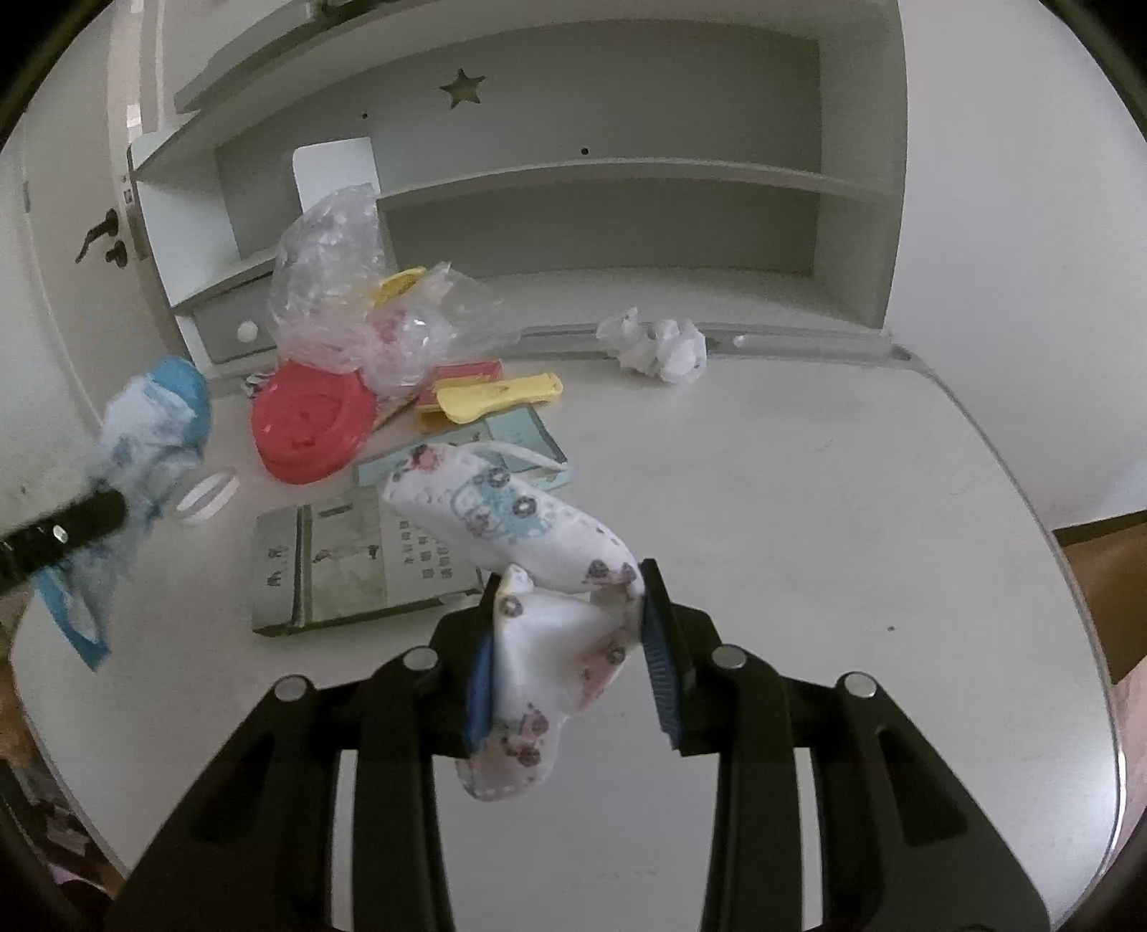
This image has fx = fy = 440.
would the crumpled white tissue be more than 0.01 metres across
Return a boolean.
True
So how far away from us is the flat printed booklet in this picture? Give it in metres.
~0.156 metres.
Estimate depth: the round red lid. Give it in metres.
~0.209 metres.
